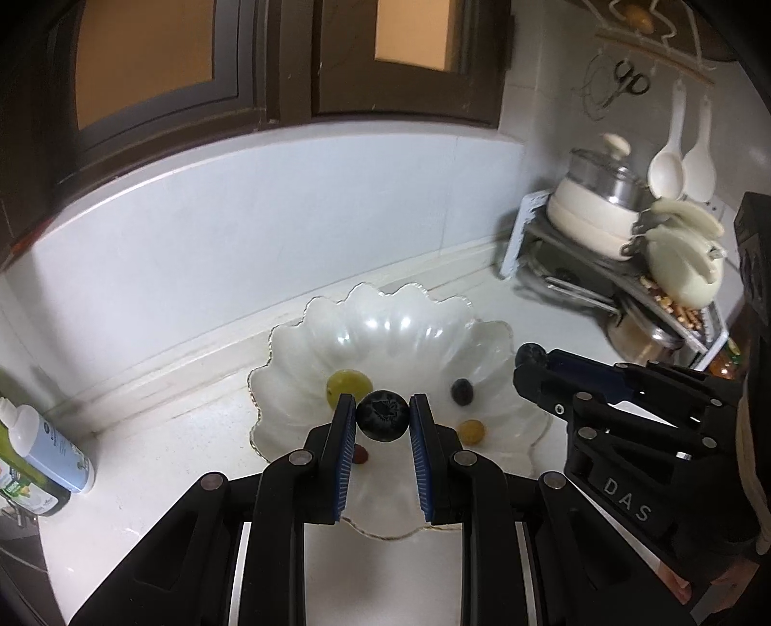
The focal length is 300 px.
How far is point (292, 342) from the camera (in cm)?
30.7
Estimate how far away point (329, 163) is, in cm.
26.6
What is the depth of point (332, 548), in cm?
20.5
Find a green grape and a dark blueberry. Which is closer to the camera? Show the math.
Green grape: at (346, 381), depth ~ 27.9 cm
Dark blueberry: at (384, 411), depth ~ 11.6 cm
Compare the depths: 11.6 < 27.9
Closer to the camera: dark blueberry
